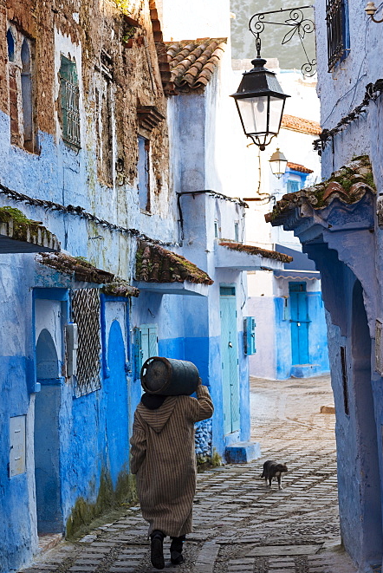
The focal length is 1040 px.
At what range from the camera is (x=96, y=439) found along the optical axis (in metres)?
12.6

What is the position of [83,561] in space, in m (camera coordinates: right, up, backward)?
(-1.02, -2.59, -9.88)

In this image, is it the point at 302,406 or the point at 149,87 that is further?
the point at 302,406

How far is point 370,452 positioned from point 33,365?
3284 mm

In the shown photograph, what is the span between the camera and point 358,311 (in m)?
9.28

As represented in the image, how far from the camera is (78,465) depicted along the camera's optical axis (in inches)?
458

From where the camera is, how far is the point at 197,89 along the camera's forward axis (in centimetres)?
1791

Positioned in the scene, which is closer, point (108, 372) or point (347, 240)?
point (347, 240)

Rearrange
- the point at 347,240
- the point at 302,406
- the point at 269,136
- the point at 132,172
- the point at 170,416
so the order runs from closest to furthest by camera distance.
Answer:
the point at 347,240
the point at 170,416
the point at 269,136
the point at 132,172
the point at 302,406

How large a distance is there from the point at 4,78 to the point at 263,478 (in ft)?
27.2

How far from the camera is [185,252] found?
1821 cm

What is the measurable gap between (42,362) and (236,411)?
941 cm

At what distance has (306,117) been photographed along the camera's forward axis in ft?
129

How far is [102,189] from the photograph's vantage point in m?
13.1

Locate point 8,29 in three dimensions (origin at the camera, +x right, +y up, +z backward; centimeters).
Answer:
(-172, 242, -971)

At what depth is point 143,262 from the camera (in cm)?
1497

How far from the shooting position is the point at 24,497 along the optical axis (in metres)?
9.66

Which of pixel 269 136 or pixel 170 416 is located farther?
pixel 269 136

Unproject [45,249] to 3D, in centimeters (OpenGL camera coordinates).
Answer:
(-113, 29, -801)

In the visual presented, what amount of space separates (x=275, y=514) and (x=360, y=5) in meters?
6.59

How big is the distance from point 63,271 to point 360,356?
3.05 meters

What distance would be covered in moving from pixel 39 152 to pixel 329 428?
13.8m

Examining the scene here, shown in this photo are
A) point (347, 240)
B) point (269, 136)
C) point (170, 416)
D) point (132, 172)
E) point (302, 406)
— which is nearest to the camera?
point (347, 240)
